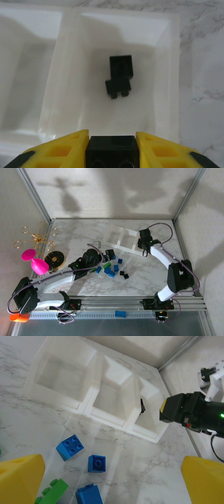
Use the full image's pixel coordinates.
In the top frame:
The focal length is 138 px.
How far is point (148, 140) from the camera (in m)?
0.078
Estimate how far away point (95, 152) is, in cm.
7.3
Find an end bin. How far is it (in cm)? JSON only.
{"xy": [168, 70], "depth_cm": 14.4}
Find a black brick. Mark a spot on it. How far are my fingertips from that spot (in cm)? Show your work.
Where the fingertips would meet: at (112, 138), depth ≈ 9.3 cm
Black brick: at (111, 151), depth ≈ 7.3 cm
Ahead = object depth − fingertip depth = 7.3 − 9.3 = -2.0 cm
Right of the fingertips ≈ -0.1 cm
Down from the fingertips ≈ -0.1 cm
Total distance = √(ahead² + right² + down²) = √((-2.0)² + (-0.1)² + (-0.1)²) = 2.0 cm
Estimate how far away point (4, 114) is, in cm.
21.1
